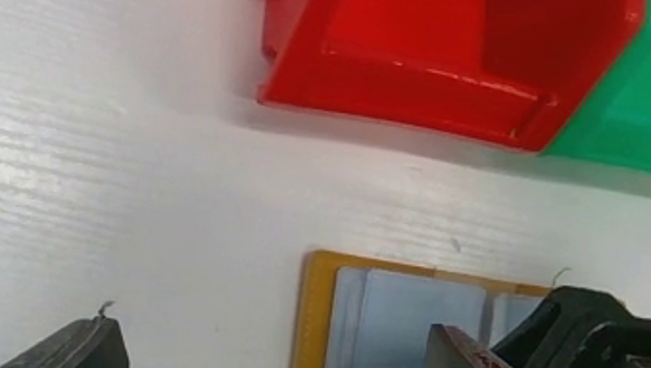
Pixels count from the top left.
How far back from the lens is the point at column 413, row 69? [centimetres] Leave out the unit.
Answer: 28.2
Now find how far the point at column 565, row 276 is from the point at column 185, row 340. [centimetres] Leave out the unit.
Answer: 17.5
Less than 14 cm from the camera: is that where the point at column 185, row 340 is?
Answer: no
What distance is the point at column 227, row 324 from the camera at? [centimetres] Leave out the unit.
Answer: 29.0
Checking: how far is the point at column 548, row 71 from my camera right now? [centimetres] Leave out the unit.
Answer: 31.5
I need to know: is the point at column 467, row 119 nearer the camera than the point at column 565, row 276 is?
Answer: yes
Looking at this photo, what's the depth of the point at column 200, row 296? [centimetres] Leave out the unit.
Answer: 28.7
